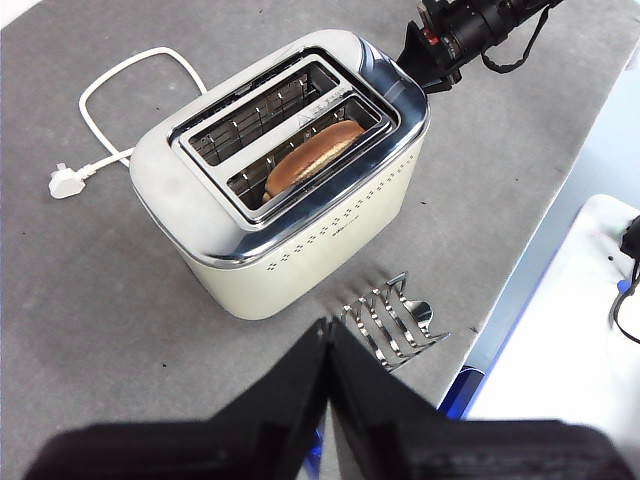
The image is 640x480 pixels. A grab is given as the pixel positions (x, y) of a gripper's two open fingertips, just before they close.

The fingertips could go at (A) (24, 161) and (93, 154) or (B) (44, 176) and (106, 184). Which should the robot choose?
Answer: B

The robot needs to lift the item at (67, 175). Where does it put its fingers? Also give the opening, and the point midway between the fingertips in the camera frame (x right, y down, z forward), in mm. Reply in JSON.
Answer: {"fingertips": [[75, 162], [79, 197]], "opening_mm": 51, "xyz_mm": [-303, -74, 553]}

